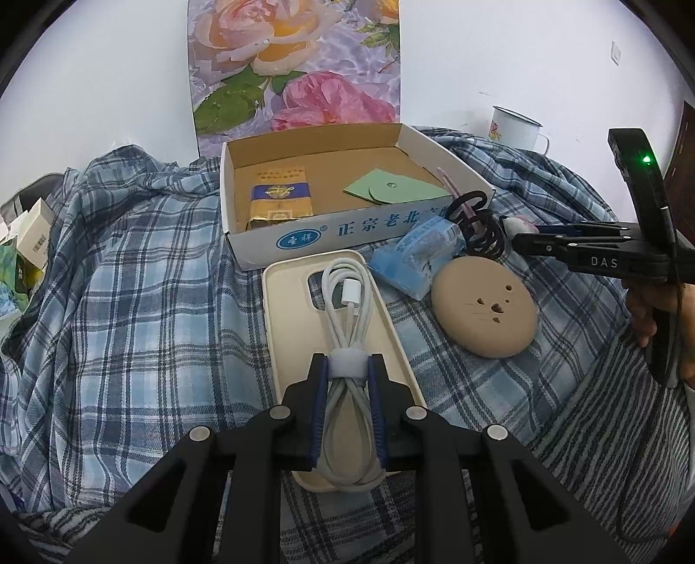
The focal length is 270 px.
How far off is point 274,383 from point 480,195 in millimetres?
194

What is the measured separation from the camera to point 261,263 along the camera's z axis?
0.181m

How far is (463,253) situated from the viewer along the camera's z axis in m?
0.194

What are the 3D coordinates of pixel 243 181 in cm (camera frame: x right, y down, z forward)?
(-11.5, -12.2, 25.9)

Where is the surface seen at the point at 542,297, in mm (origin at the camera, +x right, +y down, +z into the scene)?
(162, 4, 179)

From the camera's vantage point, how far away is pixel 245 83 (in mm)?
250

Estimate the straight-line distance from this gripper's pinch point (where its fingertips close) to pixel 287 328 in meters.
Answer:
0.046

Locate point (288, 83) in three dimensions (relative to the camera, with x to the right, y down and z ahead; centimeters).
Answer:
(-7.9, -27.8, 26.5)

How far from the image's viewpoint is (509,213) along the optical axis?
0.856 ft

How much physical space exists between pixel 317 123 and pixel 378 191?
164mm

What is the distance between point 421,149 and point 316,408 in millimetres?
324

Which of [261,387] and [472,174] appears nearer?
[261,387]

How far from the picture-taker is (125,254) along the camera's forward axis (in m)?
0.183

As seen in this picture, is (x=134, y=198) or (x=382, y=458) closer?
(x=382, y=458)

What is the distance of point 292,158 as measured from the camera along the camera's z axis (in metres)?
0.294

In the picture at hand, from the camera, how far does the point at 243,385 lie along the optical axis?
124 mm

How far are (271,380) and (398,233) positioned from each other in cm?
14.7

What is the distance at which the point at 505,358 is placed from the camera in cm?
14.6

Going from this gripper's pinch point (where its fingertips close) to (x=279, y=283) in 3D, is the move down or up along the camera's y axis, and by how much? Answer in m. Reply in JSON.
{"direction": "up", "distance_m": 0.041}

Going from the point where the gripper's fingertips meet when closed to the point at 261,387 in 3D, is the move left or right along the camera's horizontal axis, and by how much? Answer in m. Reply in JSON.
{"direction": "left", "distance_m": 0.046}

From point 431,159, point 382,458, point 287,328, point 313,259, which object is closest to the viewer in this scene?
point 382,458

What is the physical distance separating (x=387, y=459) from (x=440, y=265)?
14.0cm

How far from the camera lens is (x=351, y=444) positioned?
0.367ft

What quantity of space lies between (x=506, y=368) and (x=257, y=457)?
14.9cm

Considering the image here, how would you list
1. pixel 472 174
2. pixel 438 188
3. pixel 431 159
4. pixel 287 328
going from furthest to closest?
pixel 431 159 → pixel 438 188 → pixel 472 174 → pixel 287 328

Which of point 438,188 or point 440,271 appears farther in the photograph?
point 438,188

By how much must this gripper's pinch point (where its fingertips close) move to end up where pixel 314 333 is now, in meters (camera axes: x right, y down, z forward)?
(-0.019, -0.011, 0.025)
